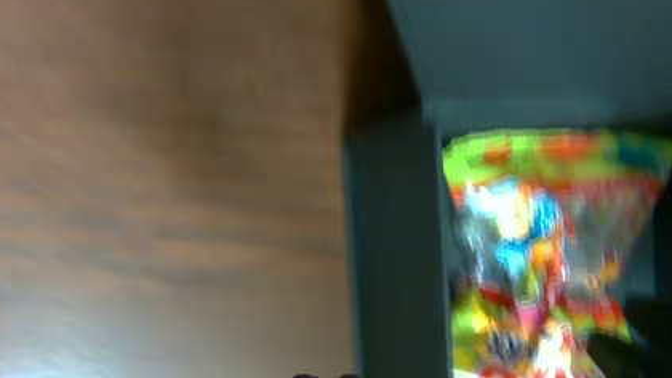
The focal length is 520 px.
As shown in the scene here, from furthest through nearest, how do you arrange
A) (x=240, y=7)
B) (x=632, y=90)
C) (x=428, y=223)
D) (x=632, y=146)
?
(x=632, y=146) → (x=240, y=7) → (x=632, y=90) → (x=428, y=223)

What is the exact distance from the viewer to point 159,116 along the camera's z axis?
0.22 metres

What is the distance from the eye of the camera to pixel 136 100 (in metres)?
0.22

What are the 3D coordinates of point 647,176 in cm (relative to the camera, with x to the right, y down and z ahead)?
(15.8, -0.6, 26.7)

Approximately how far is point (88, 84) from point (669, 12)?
263mm

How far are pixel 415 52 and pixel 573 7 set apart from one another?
0.09 meters

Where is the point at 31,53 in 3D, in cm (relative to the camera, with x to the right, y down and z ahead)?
(-12.3, -5.4, 20.8)

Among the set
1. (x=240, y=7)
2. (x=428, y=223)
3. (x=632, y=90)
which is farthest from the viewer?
(x=240, y=7)

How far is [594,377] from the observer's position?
0.25m

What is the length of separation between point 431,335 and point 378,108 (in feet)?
0.39

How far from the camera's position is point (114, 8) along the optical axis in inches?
8.65

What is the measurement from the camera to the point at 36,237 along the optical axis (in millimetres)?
206

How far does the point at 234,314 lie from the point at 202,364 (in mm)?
26

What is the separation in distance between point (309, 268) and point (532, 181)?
11.2 cm

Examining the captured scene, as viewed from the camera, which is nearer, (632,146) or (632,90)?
(632,90)

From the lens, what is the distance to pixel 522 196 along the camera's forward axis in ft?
0.80

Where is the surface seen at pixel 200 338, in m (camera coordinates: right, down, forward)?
(-0.061, 0.067, 0.227)

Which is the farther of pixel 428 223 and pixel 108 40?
pixel 108 40

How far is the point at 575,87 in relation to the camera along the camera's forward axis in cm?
20.5

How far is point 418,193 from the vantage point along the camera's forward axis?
0.621 feet

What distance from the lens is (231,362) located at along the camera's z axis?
0.23 metres

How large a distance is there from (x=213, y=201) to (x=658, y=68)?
0.655 feet
